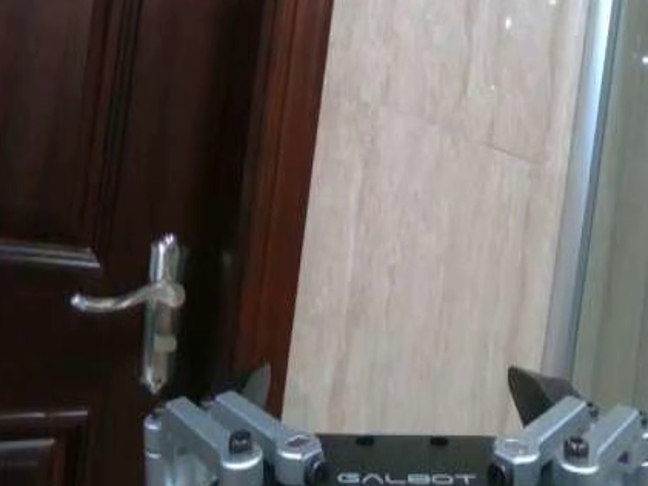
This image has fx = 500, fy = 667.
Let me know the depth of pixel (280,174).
about 55.3 cm
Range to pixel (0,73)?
about 52.9 cm
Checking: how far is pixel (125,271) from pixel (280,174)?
about 19.7 cm
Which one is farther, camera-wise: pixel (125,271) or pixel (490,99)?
pixel (490,99)
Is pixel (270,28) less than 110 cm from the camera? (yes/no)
yes
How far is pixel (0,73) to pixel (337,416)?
about 45.8 cm
